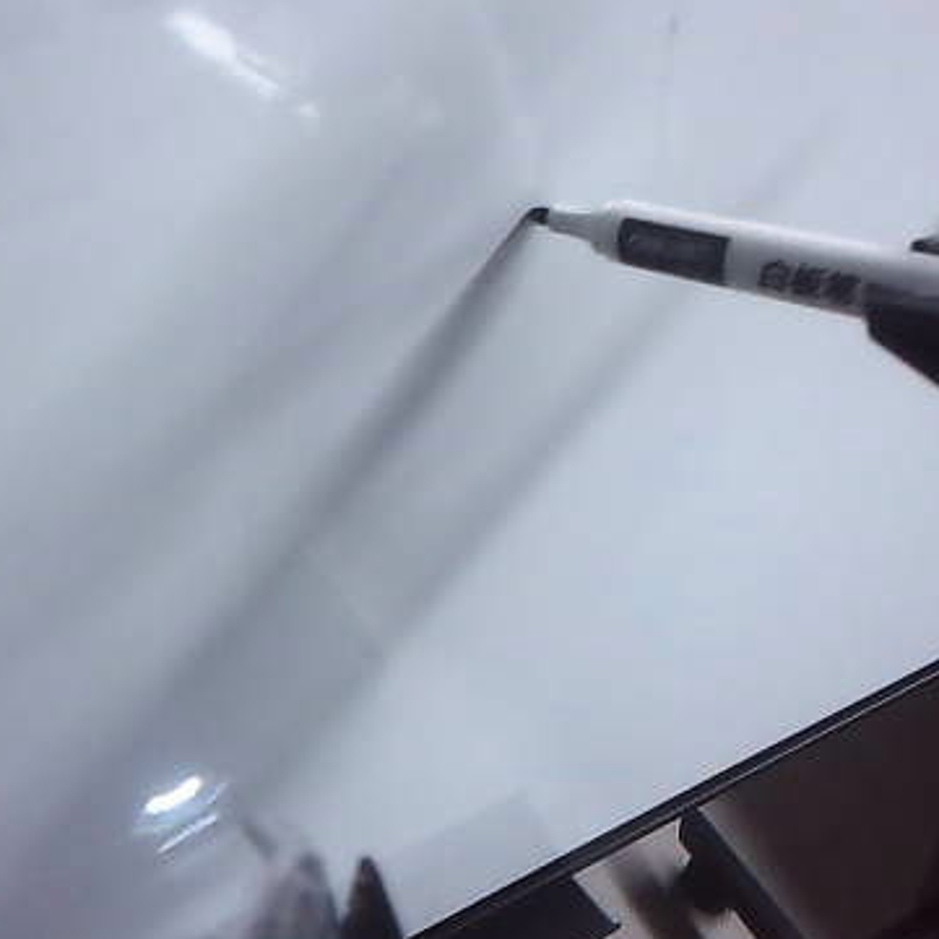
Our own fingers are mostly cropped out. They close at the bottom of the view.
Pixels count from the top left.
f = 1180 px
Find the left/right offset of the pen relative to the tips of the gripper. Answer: right by 85 mm
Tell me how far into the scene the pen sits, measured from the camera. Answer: 243 mm
